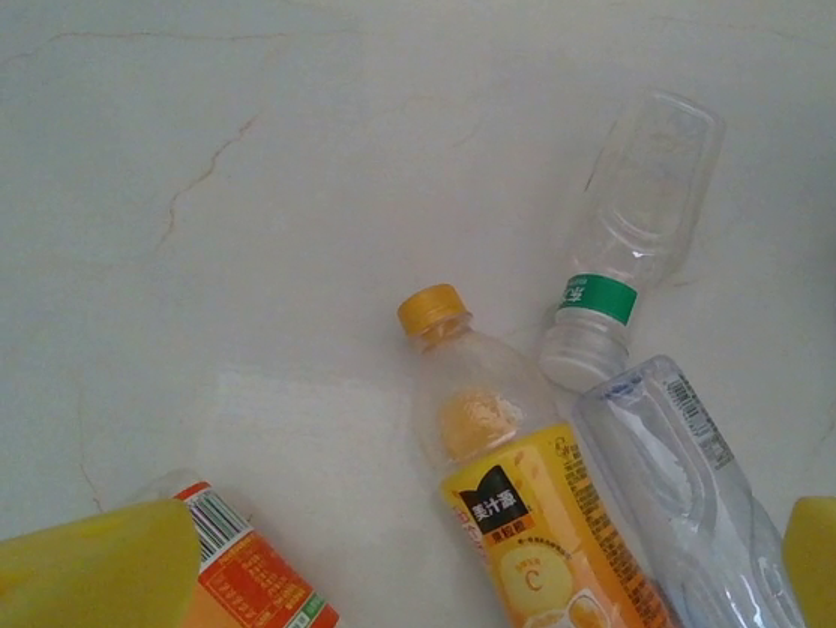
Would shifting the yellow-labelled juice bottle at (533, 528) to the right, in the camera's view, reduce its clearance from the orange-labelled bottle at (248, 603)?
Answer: no
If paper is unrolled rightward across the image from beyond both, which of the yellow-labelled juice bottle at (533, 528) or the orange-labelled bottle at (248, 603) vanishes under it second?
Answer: the yellow-labelled juice bottle
